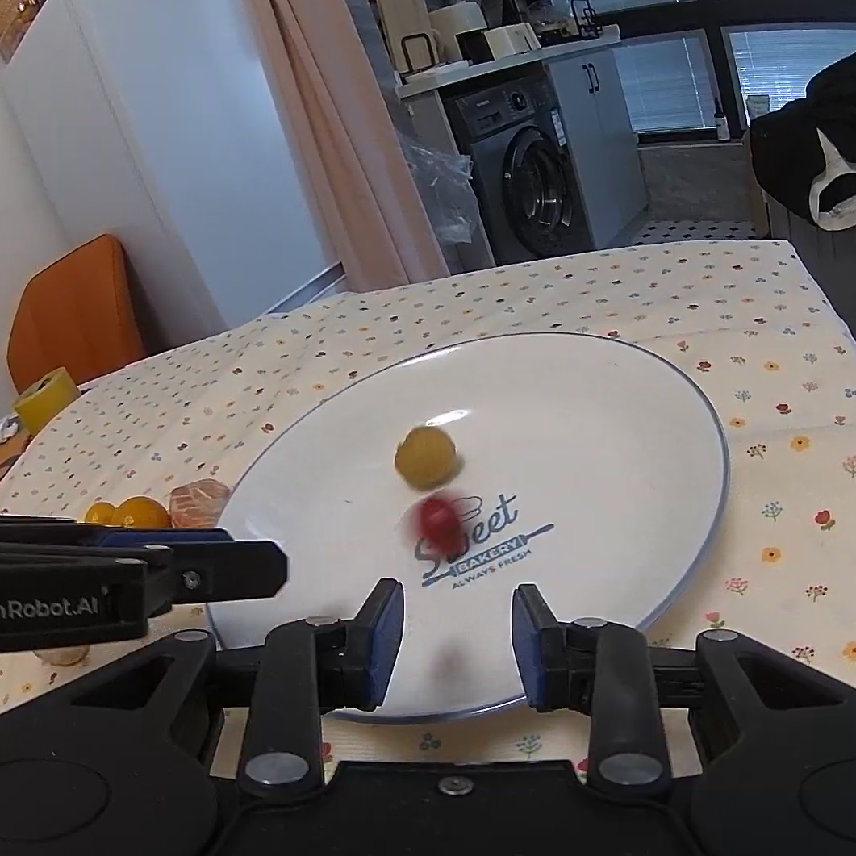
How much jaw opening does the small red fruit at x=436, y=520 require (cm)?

1.9 cm

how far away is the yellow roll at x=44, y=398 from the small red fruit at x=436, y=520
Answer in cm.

55.7 cm

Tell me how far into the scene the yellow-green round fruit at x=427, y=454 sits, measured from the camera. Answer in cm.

26.4 cm

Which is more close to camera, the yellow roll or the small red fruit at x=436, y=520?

the small red fruit

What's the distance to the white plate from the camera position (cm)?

25.3 cm

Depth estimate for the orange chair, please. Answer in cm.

108.1 cm

